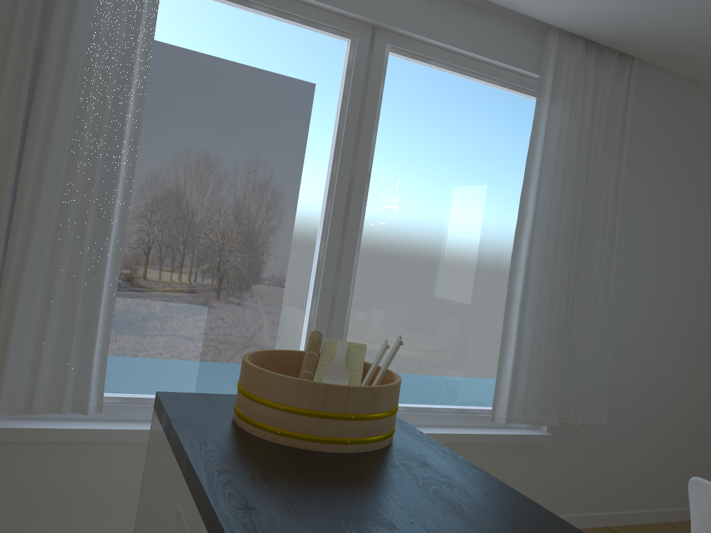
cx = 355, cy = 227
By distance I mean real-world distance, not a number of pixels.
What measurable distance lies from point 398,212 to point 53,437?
5.85 feet

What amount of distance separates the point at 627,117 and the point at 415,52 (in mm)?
1357

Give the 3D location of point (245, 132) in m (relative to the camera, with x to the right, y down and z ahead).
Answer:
(-0.49, -0.42, 2.74)

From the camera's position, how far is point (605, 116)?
343cm

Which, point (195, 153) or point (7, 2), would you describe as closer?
point (7, 2)

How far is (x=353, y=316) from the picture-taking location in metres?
2.99

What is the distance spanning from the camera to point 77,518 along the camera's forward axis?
240cm

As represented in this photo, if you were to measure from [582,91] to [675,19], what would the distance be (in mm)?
565

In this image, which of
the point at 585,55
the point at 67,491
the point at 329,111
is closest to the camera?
the point at 67,491

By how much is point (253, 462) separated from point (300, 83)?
6.68ft

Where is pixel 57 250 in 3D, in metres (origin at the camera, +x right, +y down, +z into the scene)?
(-1.09, 0.08, 2.25)

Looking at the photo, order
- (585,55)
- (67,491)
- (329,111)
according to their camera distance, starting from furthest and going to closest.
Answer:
(585,55) > (329,111) > (67,491)

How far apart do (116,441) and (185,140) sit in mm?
1249

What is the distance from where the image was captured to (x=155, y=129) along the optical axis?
2579 millimetres

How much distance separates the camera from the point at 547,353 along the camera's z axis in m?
3.25

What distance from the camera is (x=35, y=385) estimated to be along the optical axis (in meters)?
2.21

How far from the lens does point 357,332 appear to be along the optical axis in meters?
3.00

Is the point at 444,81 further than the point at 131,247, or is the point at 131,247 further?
the point at 444,81

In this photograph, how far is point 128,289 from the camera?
2.55m

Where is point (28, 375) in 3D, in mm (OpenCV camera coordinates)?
(-1179, 534, 2213)

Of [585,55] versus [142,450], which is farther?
[585,55]

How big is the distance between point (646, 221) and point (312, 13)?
7.67ft

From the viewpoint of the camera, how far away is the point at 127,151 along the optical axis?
2.42 m
